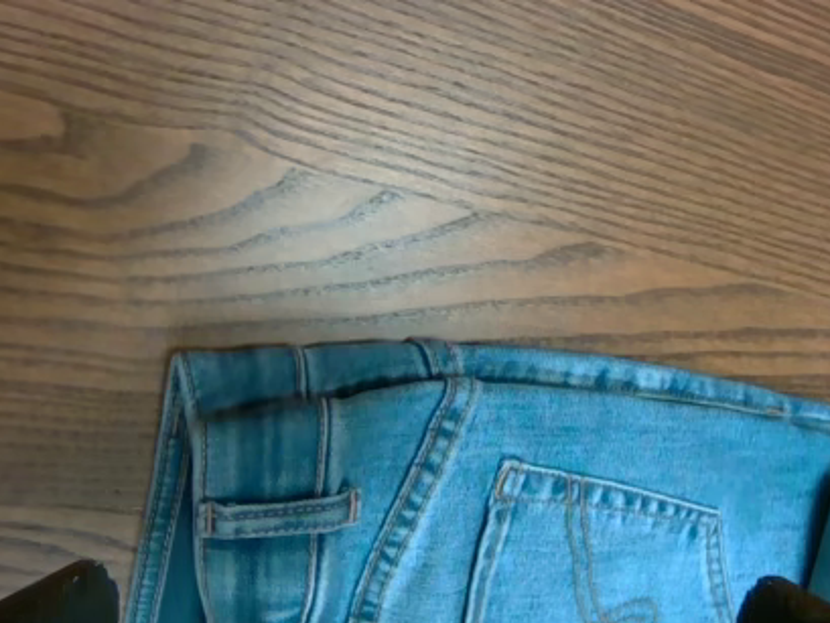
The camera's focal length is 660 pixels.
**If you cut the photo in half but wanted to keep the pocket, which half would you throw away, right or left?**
Left

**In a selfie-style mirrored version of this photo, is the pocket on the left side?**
Yes

